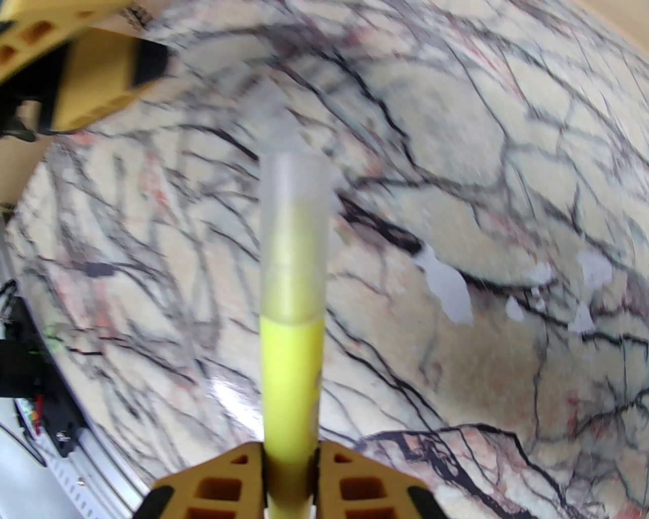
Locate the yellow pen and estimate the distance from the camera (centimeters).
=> (292, 374), 7.1cm
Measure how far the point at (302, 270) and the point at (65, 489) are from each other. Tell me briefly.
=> The vector from the point at (302, 270) to the point at (65, 489) has a length of 38.7cm.
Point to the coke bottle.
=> No coke bottle in view, so I can't say.
